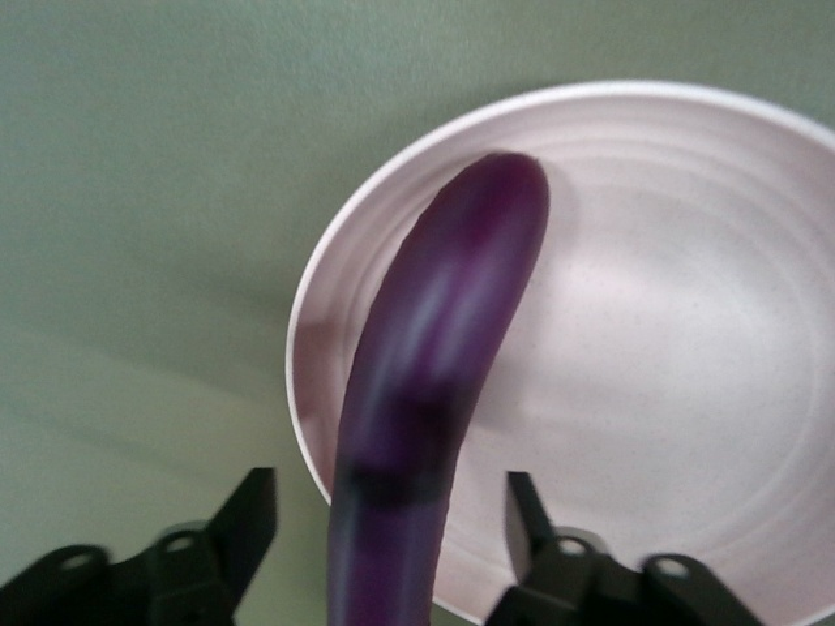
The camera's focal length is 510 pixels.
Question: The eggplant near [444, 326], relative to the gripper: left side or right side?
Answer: right

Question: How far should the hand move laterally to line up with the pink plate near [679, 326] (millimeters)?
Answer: It comes to 92 millimeters right.

